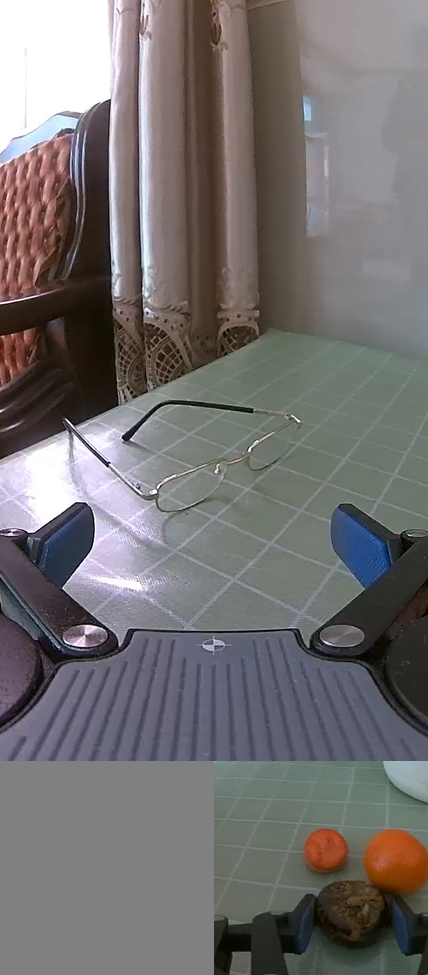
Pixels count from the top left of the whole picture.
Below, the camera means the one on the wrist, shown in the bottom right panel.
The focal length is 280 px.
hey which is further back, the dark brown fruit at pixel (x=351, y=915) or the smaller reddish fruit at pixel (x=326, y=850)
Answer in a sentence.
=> From the camera's viewpoint, the farther of the dark brown fruit at pixel (x=351, y=915) and the smaller reddish fruit at pixel (x=326, y=850) is the smaller reddish fruit.
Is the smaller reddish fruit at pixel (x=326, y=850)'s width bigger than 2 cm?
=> Yes.
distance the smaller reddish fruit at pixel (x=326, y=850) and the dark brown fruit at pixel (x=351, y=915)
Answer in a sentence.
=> Taking depth into account, the smaller reddish fruit at pixel (x=326, y=850) and the dark brown fruit at pixel (x=351, y=915) are 6.9 cm apart.
